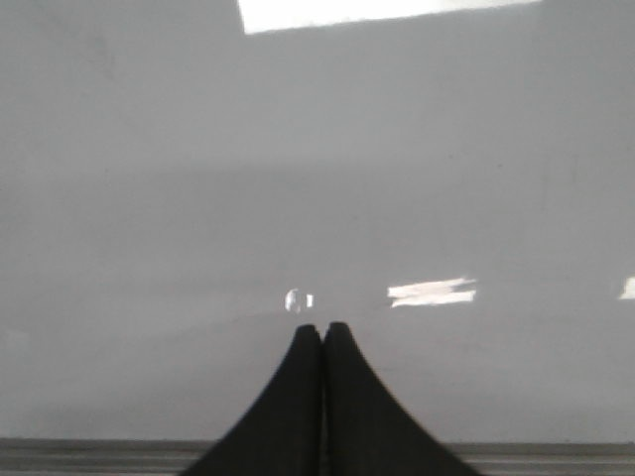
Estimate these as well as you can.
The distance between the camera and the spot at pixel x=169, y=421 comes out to 15.1 centimeters.
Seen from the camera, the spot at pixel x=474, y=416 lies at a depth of 14.5 centimeters.
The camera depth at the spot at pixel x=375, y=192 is 14.7 centimeters.
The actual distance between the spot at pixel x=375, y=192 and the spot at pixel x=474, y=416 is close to 7.3 centimeters.
